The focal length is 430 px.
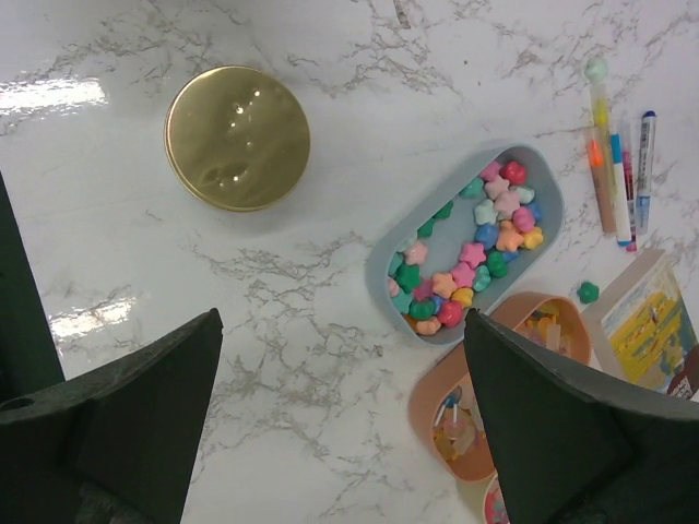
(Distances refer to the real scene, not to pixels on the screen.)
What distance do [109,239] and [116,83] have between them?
10.3cm

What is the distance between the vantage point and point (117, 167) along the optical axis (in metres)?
0.28

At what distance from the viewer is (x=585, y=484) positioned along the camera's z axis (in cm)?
7.5

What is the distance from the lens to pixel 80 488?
0.234ft

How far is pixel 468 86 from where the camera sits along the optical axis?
381mm

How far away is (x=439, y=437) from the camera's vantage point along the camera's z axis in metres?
0.39

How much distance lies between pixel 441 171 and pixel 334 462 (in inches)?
10.65

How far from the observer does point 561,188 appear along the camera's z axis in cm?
43.5

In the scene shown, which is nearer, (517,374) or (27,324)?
(517,374)

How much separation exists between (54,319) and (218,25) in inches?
9.05

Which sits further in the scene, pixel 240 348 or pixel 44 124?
pixel 240 348

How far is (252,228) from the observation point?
0.32 meters

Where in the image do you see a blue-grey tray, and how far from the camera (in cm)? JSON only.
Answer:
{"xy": [384, 242], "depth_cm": 34.3}

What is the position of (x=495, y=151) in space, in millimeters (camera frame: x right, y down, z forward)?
(126, -96, 364)

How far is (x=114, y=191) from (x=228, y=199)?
9.7 cm

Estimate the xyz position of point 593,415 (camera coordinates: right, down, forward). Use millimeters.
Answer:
(42, 26, 73)

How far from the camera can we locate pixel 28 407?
72 mm

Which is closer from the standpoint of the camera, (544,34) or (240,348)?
(240,348)
